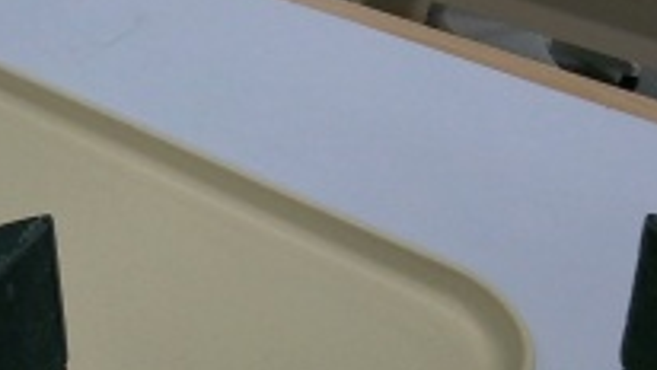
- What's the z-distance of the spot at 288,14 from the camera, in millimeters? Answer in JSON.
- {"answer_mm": 430}
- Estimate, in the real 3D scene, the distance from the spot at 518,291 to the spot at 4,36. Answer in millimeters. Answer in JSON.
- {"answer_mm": 276}
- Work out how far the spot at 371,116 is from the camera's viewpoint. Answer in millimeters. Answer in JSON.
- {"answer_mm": 337}
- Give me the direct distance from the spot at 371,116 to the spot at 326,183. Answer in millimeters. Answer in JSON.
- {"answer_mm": 67}
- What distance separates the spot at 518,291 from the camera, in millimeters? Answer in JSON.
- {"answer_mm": 244}
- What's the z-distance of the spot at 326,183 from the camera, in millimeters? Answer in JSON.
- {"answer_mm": 281}
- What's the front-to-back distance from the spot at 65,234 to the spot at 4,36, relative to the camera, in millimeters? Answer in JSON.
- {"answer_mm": 121}
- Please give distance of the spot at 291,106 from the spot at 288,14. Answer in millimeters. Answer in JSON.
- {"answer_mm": 120}
